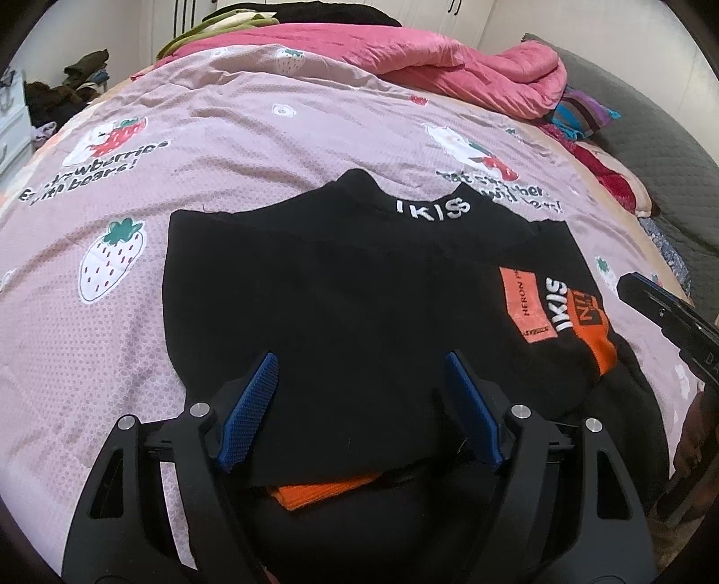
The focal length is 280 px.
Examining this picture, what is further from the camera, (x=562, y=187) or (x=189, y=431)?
(x=562, y=187)

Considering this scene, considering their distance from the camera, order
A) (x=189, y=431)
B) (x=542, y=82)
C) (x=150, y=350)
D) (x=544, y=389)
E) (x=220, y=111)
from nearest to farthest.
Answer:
(x=189, y=431) < (x=150, y=350) < (x=544, y=389) < (x=220, y=111) < (x=542, y=82)

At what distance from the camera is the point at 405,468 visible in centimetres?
10.8

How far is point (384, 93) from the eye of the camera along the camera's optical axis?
0.48 meters

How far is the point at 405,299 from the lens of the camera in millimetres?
169

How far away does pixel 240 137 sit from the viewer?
248 millimetres

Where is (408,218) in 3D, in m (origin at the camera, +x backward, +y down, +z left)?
(-0.225, -0.057, -0.041)

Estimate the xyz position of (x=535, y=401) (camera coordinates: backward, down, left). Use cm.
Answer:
(-13.8, 7.3, -11.1)

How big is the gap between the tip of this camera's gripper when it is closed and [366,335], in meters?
0.02

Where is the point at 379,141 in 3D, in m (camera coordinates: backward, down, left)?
(-0.322, -0.186, -0.026)

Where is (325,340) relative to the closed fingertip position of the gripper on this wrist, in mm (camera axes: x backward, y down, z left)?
(-3, -8, 16)

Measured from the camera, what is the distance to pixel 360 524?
0.298ft

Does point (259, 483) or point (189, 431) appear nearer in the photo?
point (189, 431)

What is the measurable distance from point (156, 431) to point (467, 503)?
0.479 feet

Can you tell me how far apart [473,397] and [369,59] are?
2.376 ft

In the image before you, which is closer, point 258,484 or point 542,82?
point 258,484

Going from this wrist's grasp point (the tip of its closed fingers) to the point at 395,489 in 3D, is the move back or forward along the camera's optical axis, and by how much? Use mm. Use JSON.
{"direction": "back", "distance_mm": 24}

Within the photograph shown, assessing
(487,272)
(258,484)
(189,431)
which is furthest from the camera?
(487,272)

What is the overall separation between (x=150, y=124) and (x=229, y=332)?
0.36 metres

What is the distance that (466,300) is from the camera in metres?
0.18

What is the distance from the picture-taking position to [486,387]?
83mm

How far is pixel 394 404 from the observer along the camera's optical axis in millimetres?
116

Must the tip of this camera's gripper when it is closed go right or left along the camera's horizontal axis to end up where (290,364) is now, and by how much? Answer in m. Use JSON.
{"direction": "left", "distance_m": 0.031}

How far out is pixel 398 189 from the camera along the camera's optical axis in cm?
26.2

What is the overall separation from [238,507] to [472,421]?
10.2 cm

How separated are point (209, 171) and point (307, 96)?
243 millimetres

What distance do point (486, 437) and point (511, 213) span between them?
0.28 m
